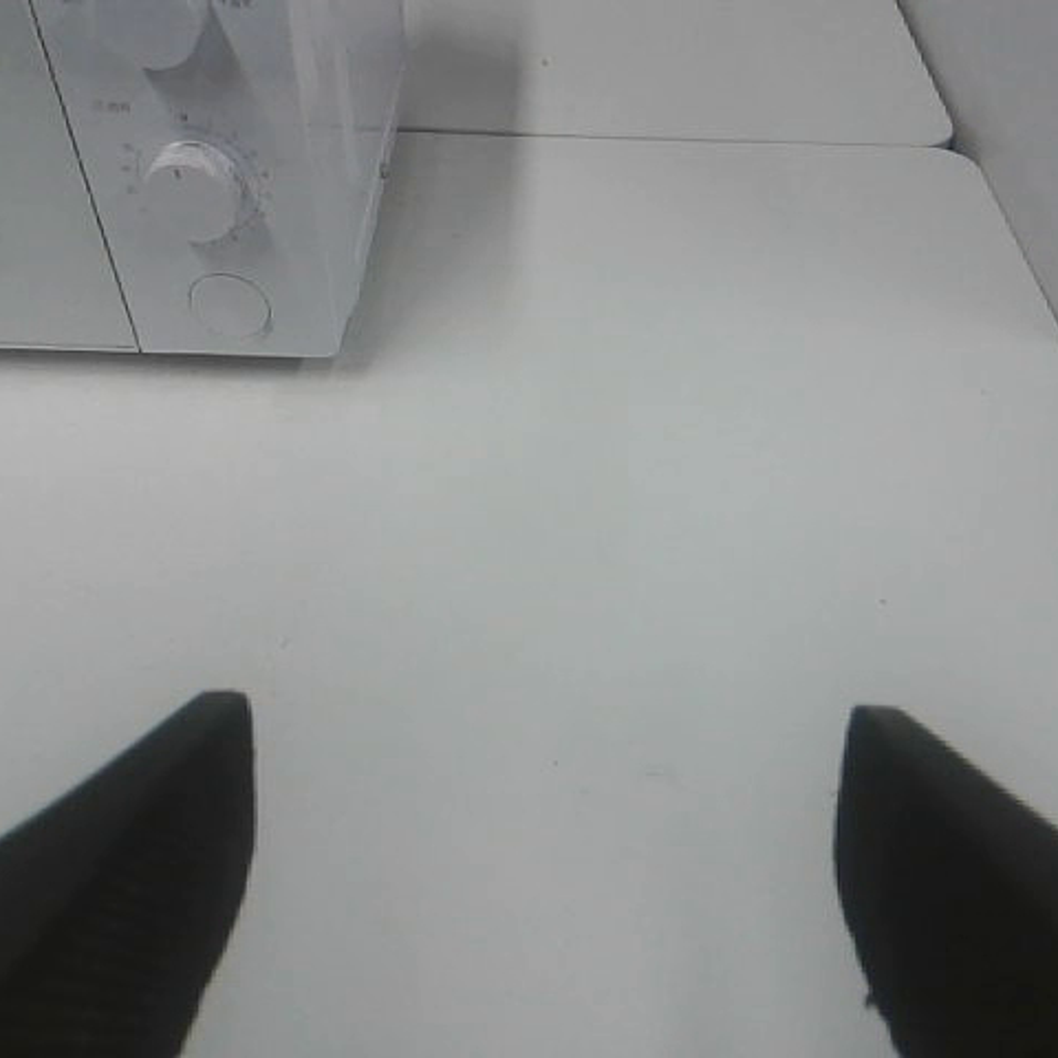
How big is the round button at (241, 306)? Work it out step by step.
Physical size ≈ 3.4 cm
Endpoints: (190, 306), (270, 306)
Size in pixels = 270 - 190 = 80 px
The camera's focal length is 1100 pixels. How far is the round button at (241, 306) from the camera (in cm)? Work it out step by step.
Distance from the camera = focal length * physical size / size in pixels = 1100 * 3.4 / 80 = 46.8 cm
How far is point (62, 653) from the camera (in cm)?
40.5
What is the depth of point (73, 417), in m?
0.488
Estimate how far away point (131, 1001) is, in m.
0.080
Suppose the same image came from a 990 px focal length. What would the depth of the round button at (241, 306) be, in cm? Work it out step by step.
Distance from the camera = focal length * physical size / size in pixels = 990 * 3.4 / 80 = 42.1 cm
